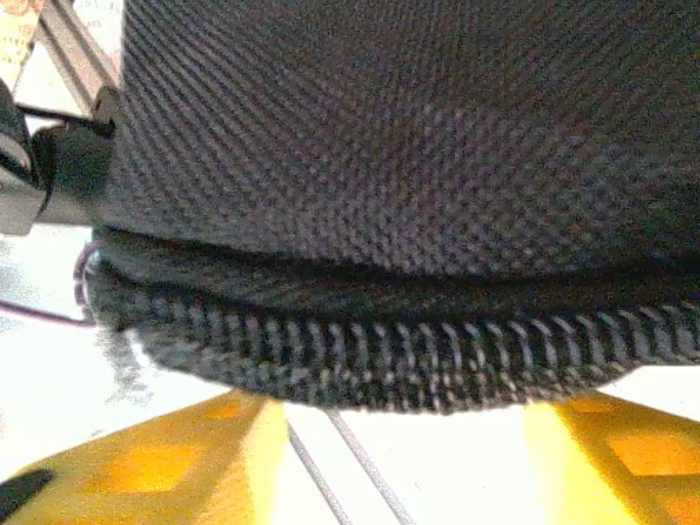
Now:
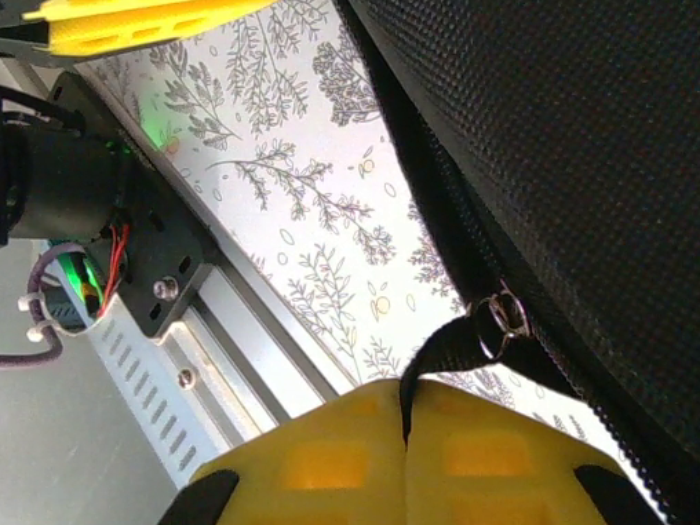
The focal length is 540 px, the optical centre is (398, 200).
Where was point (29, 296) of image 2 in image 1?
[74, 282]
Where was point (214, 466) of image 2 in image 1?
on the gripper
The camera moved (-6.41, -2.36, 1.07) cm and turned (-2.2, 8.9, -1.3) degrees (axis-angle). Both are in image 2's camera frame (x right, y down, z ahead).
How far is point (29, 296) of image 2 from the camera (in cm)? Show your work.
In image 1: (74, 282)
Lens distortion: small
Corrected for the turn = (74, 282) rotated by (2.2, -8.9, 1.3) degrees = (-53, 260)
Parallax in x = -53 - 29 = -82 px
Pixels from centre = -53 - 398 = -451 px
Depth = (focal length × move right - pixels from centre × move ahead) / parallax = (540 × (-6.41) - (-451) × 1.07) / (-82) = (-3461.4 - (-482.57)) / (-82) = -2978.83 / (-82) = 36.3 cm
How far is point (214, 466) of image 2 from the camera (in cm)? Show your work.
In image 1: it moves with the camera, so can't triangulate
Depth ≈ 6.5 cm
